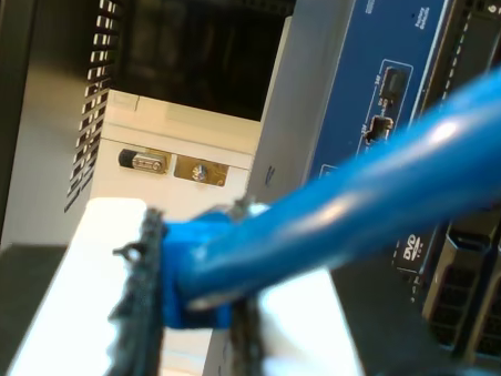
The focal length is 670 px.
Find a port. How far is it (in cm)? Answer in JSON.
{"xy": [392, 89], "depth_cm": 33.8}
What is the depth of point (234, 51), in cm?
271.1
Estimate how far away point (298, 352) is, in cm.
7.4
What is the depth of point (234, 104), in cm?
277.0
